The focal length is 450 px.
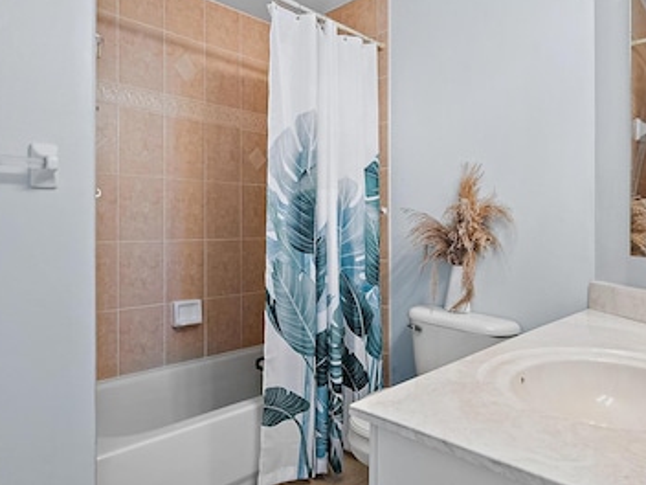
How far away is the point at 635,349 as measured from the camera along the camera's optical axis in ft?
3.73

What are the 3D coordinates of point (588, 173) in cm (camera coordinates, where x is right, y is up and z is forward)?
(93, 25, 166)

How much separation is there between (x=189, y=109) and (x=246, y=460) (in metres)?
1.60

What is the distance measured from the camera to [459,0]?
1993 millimetres

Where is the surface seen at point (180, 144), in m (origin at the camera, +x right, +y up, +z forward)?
(-0.71, 0.48, 2.17)

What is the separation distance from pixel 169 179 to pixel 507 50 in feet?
5.18

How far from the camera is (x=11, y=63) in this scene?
107cm

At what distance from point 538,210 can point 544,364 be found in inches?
34.1

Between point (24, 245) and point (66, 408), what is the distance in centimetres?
45

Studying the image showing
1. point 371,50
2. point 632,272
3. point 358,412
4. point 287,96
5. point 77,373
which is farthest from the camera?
point 371,50

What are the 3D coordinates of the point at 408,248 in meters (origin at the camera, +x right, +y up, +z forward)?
(0.40, -0.03, 2.22)

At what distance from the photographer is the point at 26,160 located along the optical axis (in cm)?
108

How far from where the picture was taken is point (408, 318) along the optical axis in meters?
2.19

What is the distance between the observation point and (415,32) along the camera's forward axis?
84.8 inches

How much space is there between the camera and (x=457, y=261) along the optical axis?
192 cm

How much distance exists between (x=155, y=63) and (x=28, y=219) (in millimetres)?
1224

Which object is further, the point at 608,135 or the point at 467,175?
the point at 467,175

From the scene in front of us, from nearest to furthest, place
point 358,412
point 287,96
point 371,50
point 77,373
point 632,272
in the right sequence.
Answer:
point 358,412
point 77,373
point 632,272
point 287,96
point 371,50

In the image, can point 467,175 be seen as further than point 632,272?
Yes

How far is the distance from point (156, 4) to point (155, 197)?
902mm

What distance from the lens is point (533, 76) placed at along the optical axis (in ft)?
5.84

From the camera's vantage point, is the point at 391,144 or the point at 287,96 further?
the point at 391,144

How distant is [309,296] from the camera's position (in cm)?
182
